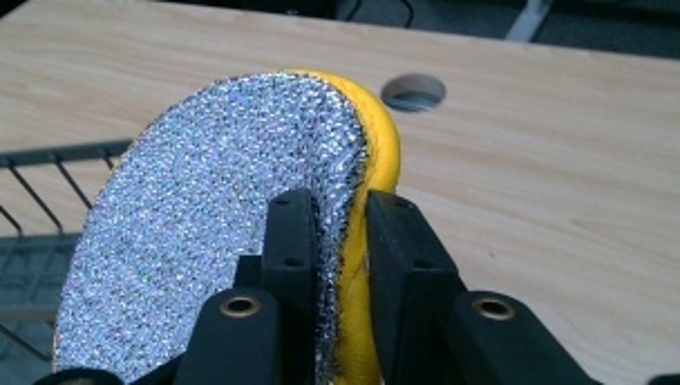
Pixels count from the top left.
Q1. What's the range from the camera to the point at (564,245)?
A1. 0.280 m

Q2. I'm trying to figure out if the point at (256,323) or the point at (676,271) is closer to the camera. Which?
A2. The point at (256,323)

Q3. Estimate depth: the point at (363,370).
A3. 0.088 m

Q4. What's the range from the camera to the point at (540,265)?
A4. 0.273 m

Q5. need distance the point at (676,271) to the point at (540,265)
A5. 0.065 m

Q6. between the point at (672,168) and the point at (101,70) which is further from camera
A6. The point at (101,70)

